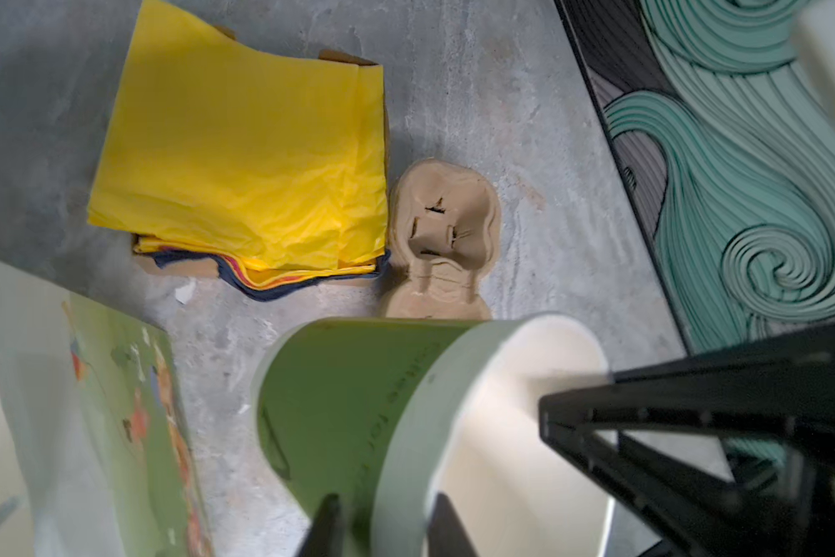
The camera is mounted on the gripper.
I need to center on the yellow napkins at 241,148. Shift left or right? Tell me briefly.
Hmm, left.
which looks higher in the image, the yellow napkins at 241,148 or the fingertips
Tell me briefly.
The yellow napkins at 241,148 is higher in the image.
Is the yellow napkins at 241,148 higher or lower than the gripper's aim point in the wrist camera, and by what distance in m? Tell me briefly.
A correction of 0.008 meters up.
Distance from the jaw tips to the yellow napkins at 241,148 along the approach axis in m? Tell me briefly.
Estimated 0.323 meters.
